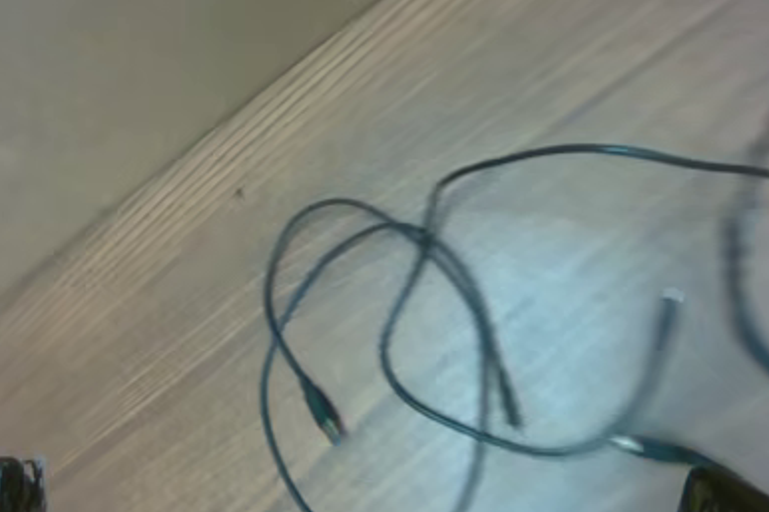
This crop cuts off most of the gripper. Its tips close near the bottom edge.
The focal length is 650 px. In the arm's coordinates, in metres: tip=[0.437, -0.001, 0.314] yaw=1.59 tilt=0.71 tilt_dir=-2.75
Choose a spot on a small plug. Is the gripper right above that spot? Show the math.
Small plug: at (325, 415)
Going straight down, the gripper lands at: (527, 430)
Gap right in the picture ≈ -0.131 m
Gap up in the picture ≈ 0.009 m
Picture right, in the arm's axes = (cos(yaw), sin(yaw)) = (cos(1.59), sin(1.59)) = (-0.019, 1.000)
Picture up, in the arm's axes = (-sin(yaw), cos(yaw)) = (-1.000, -0.019)
Move = gap right × picture right + gap up × picture up = -0.131 × (-0.019, 1.000) + 0.009 × (-1.000, -0.019) = (-0.007, -0.131) m
Target = tip + move = (0.437, -0.001) + (-0.007, -0.131) = (0.430, -0.132) m
Length of the move = √((-0.007)² + (-0.131)²) = 0.131 m
Lined up (within 0.02 m)? 0.131 ≥ 0.02, so no
